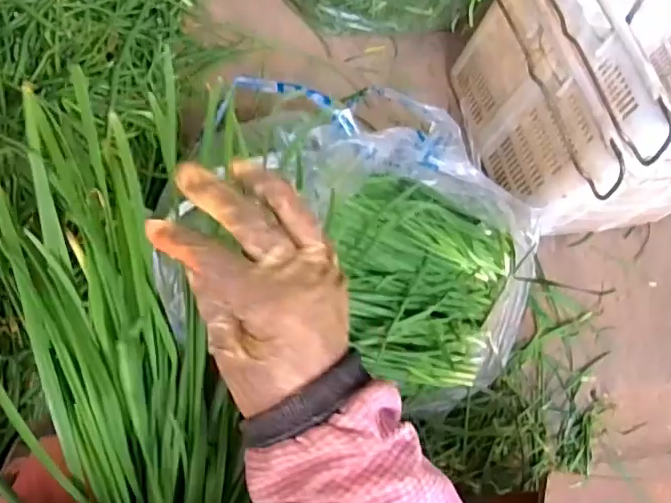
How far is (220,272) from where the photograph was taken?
272mm

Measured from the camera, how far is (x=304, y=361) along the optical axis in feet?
0.881

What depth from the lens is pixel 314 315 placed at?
0.890ft

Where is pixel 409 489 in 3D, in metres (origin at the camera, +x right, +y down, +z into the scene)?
(0.042, 0.112, 0.283)

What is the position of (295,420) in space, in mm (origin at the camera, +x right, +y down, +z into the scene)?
(-15, 74, 267)

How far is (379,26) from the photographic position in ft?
3.960

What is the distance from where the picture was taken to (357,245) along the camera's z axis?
2.773 feet

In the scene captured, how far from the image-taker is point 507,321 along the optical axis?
0.978m

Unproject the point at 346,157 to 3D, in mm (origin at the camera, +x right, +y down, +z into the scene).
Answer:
(18, -130, 866)

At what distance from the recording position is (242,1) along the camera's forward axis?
1135 millimetres

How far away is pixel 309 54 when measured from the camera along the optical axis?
1149 mm

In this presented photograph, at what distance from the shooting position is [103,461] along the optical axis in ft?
1.140
